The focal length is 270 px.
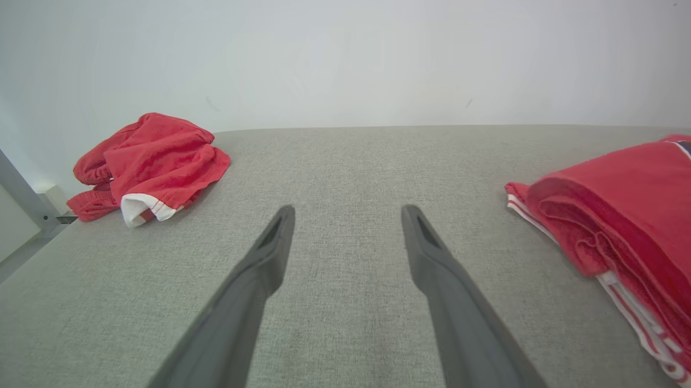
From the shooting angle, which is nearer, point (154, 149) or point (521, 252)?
point (521, 252)

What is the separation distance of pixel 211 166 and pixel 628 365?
0.434 metres

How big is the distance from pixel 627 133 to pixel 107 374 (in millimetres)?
690

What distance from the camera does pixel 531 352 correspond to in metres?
0.159

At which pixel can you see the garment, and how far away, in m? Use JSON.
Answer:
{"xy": [623, 211], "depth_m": 0.169}

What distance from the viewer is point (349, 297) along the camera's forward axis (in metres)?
0.194

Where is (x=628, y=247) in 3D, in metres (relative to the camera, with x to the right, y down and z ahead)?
(0.189, 0.035, 0.165)

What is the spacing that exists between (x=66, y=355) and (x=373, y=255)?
23.8 centimetres

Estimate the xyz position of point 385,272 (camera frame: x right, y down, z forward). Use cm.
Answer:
(3.2, 6.3, 20.7)

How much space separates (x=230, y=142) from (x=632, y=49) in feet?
2.702

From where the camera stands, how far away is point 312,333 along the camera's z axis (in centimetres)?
17.6

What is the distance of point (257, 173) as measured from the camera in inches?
13.18

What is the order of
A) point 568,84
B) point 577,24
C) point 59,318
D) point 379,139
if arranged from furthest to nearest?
point 568,84, point 577,24, point 379,139, point 59,318

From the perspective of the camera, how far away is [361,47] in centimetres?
54.7

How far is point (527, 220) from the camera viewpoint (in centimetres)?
23.8

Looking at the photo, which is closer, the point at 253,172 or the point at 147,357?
the point at 147,357

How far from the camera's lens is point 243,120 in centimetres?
62.8

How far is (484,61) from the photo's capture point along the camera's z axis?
1.806 ft
